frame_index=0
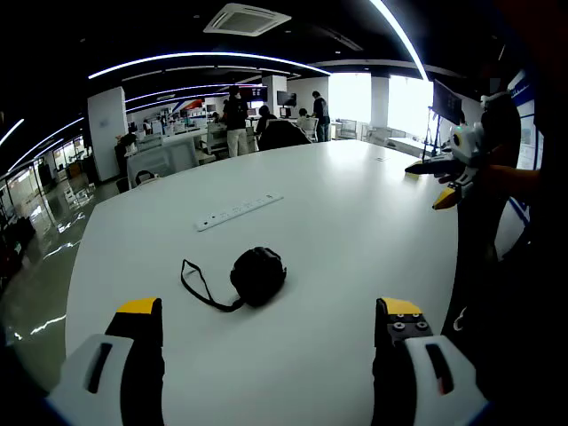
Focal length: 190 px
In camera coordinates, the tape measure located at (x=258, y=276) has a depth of 26.4 centimeters.
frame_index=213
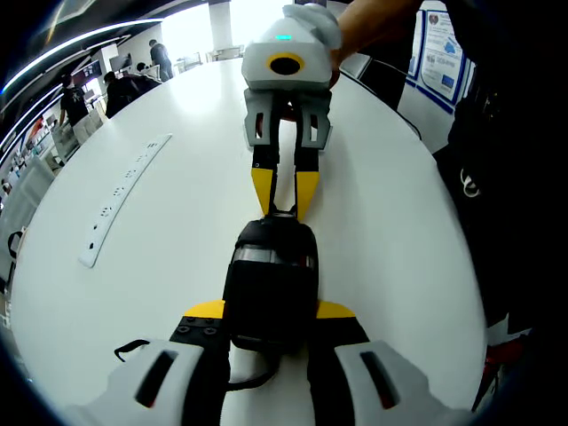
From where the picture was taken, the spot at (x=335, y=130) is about 31.4 centimeters away.
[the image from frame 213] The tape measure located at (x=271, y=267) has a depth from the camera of 8.5 centimeters.
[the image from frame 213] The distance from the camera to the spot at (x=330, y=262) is 16.8 centimeters.
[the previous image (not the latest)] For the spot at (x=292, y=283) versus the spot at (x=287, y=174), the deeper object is the spot at (x=287, y=174).
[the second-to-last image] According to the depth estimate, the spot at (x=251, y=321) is 26.1 centimeters from the camera.
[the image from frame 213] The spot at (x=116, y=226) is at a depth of 18.7 centimeters.
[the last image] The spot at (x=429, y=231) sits 18.5 centimeters from the camera.
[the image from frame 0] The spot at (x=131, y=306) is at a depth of 7.3 centimeters.
